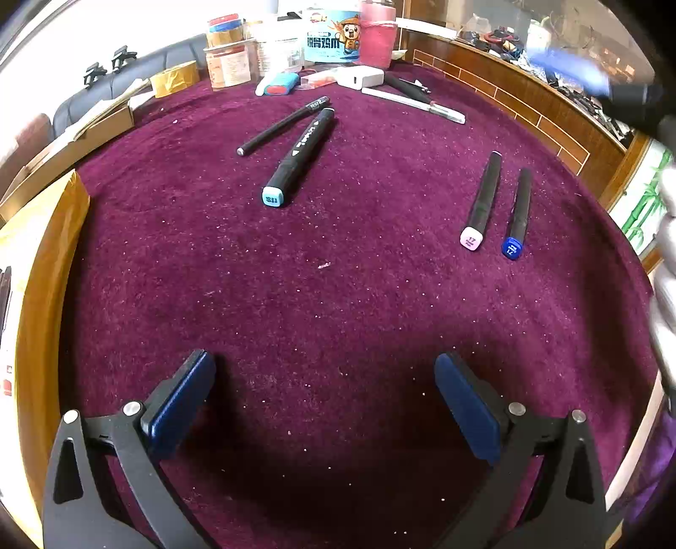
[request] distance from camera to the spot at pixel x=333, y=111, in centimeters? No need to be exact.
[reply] 22 cm
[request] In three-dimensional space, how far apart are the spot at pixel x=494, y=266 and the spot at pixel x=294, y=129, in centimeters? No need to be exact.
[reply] 21 cm
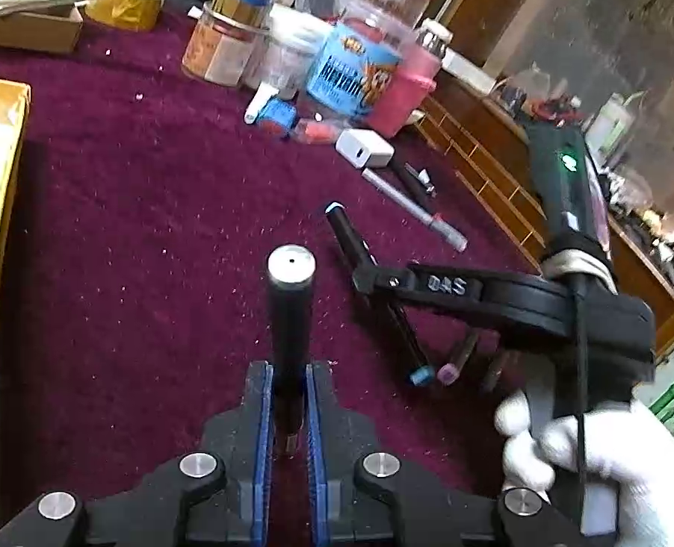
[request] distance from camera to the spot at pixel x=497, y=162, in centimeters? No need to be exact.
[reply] 118 cm
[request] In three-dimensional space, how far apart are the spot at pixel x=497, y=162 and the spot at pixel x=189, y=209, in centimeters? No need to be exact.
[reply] 106 cm
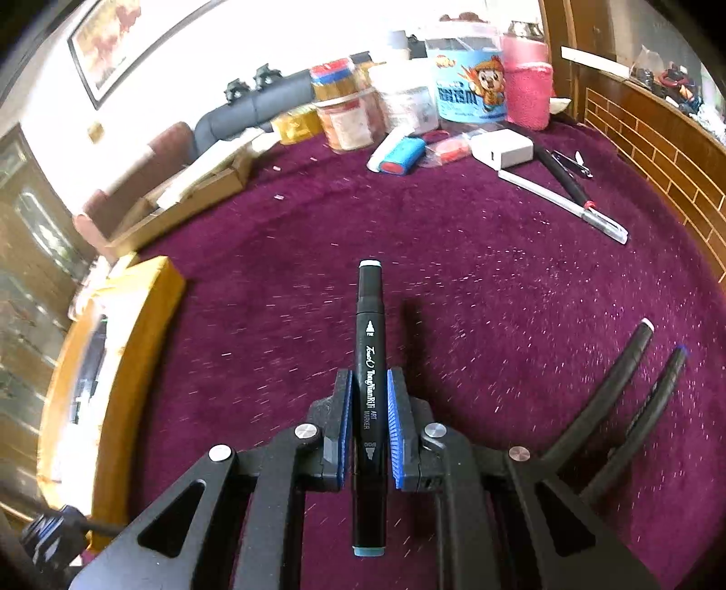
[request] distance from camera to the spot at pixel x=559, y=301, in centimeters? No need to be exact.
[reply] 15 cm
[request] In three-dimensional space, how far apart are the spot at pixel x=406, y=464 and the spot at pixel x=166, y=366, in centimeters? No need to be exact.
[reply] 24 cm
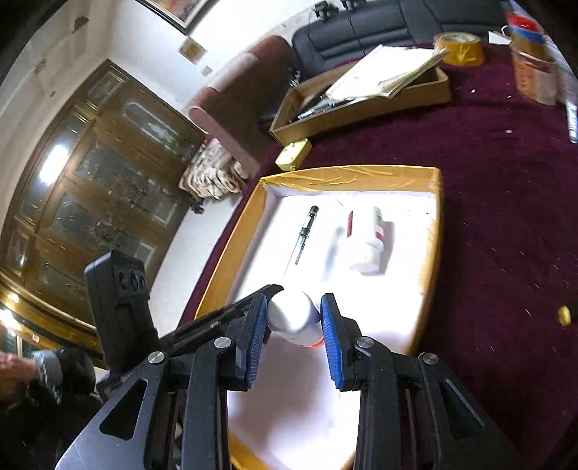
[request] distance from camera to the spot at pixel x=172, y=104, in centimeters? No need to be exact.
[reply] 232 cm
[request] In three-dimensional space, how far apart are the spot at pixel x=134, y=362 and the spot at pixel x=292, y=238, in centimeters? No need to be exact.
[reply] 21 cm
